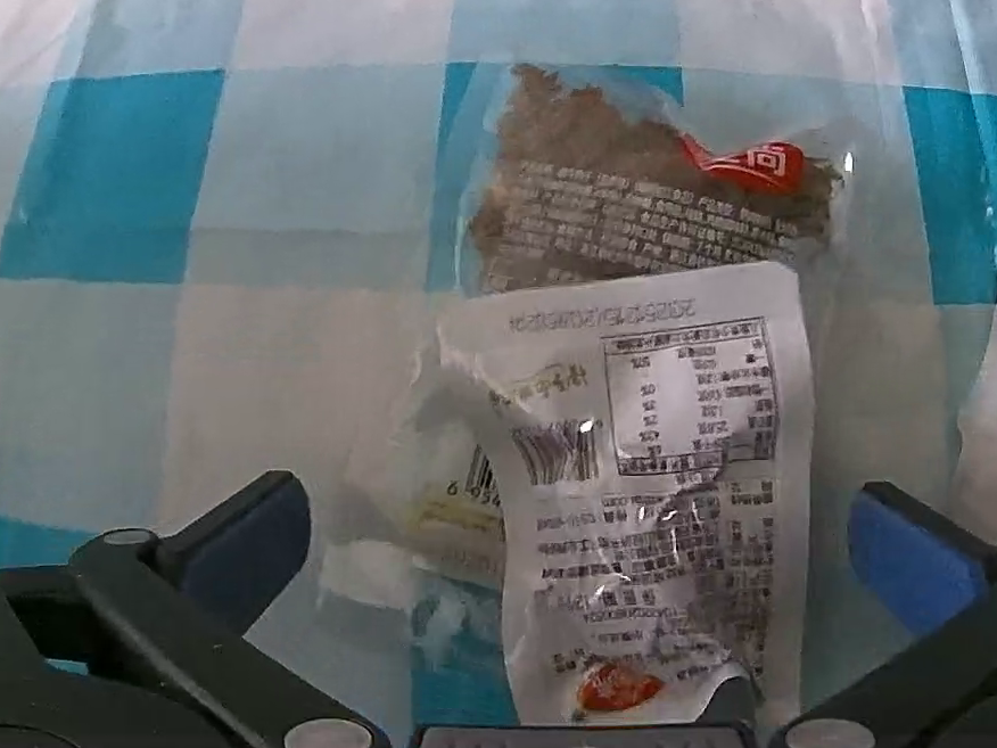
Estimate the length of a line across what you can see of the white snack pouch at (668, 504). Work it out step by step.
True size ≈ 5.5 cm
Opposite edges: (505, 523), (809, 488)
Apparent size = √((809 − 505)² + (523 − 488)²) = 306 px
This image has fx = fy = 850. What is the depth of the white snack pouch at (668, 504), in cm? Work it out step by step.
Distance = focal length × true size ÷ apparent size = 850 × 5.5 ÷ 306 = 15.3 cm
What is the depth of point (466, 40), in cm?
19.6
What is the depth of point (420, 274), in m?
0.176
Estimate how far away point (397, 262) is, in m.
0.177
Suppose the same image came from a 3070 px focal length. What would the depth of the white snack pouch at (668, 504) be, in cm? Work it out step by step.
Distance = focal length × true size ÷ apparent size = 3070 × 5.5 ÷ 306 = 55.2 cm
